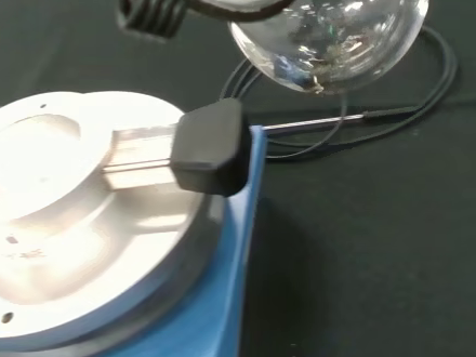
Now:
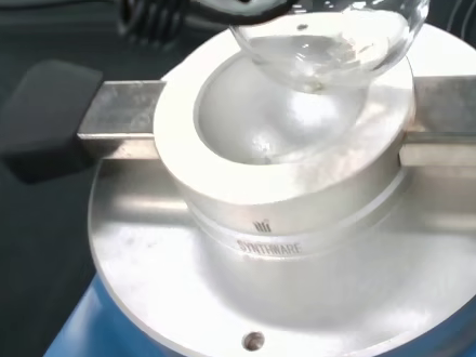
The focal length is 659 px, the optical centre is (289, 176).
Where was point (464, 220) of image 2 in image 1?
[157, 220]
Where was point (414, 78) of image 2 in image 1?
[114, 131]
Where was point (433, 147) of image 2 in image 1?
[127, 174]
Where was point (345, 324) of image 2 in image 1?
[71, 296]
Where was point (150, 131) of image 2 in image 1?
out of view
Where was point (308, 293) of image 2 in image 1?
[49, 282]
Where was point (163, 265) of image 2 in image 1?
out of view
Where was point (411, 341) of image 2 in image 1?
[113, 299]
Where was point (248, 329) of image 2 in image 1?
[5, 311]
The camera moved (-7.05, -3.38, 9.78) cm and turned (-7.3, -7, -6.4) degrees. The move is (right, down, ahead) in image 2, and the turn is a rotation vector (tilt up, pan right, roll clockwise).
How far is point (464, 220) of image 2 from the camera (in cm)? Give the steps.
Match in image 1: (157, 220)
Lens distortion: small
Without the rotation = (157, 220) rotated by (7.3, 7, 6.4) degrees = (240, 126)
Shift in x = 240 - 464 = -224 px
Pixels from centre = 240 - 289 = -49 px
Depth = (focal length * move right - pixels from centre * move ahead) / shift = (659 * (-7.05) - (-49) * 9.78) / (-224) = (-4645.95 - (-479.22)) / (-224) = -4166.73 / (-224) = 18.6 cm
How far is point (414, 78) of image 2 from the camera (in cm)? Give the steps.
Match in image 1: (114, 131)
Lens distortion: small
Without the rotation = (114, 131) rotated by (7.3, 7, 6.4) degrees = (206, 33)
Shift in x = 206 - 414 = -208 px
Pixels from centre = 206 - 289 = -83 px
Depth = (focal length * move right - pixels from centre * move ahead) / shift = (659 * (-7.05) - (-83) * 9.78) / (-208) = (-4645.95 - (-811.74)) / (-208) = -3834.21 / (-208) = 18.4 cm
